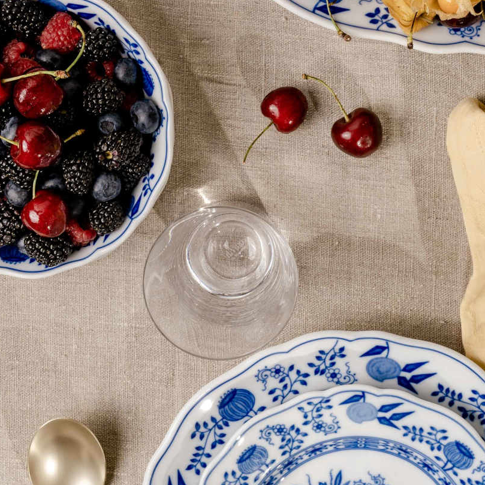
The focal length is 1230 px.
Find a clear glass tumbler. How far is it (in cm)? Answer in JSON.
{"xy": [221, 282], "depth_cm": 71.4}
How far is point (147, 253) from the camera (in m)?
0.725
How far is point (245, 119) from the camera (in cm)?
72.0
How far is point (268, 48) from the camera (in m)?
0.718
